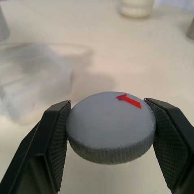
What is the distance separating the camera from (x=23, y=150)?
0.062 meters

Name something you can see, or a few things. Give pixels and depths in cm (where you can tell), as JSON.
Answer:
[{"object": "round grey lid", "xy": [110, 126], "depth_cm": 7.8}, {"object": "clear plastic box", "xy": [24, 86]}]

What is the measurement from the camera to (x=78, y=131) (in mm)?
78

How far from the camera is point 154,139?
86mm

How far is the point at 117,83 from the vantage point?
11.61 inches

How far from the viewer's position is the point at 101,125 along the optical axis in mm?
79

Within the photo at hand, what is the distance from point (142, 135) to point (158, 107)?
0.062ft

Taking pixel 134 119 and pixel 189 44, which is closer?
pixel 134 119

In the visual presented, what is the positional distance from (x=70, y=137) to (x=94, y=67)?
10.38 inches

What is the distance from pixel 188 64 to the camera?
1.184 feet

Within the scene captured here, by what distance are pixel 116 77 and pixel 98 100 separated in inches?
8.58

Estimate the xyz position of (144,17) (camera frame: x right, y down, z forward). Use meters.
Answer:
(0.155, -0.258, 0.517)

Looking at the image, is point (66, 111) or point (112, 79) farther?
point (112, 79)

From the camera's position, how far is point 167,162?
7.2 centimetres

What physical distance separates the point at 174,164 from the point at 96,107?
47 mm

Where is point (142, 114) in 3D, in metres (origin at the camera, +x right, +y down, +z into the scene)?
(0.024, 0.009, 0.084)

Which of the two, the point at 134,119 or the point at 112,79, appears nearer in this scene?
the point at 134,119

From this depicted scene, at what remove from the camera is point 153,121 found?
0.081 metres
